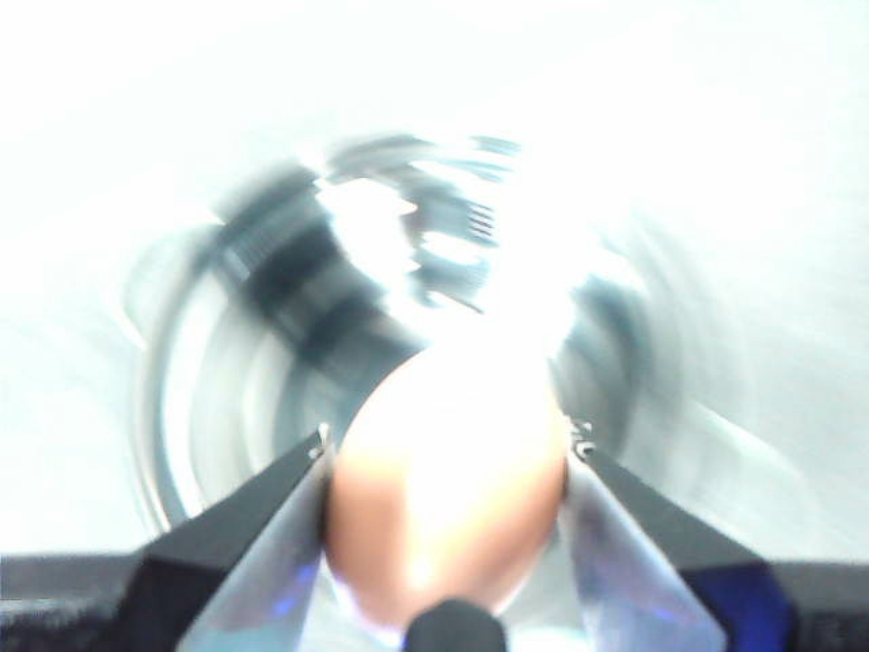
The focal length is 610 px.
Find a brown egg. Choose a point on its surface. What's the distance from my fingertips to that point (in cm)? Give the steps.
Where the fingertips would meet: at (444, 442), depth ≈ 13.4 cm
Brown egg: at (444, 496), depth ≈ 12.6 cm
Forward = object depth - fingertip depth = 12.6 - 13.4 = -0.8 cm
Right of the fingertips ≈ 0.0 cm
Down from the fingertips ≈ 1.0 cm
Total distance = sqrt(forward^2 + right^2 + down^2) = sqrt((-0.8)^2 + 0.0^2 + 1.0^2) = 1.3 cm
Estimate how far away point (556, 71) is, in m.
0.45
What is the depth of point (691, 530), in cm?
11.0
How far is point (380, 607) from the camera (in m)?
0.13
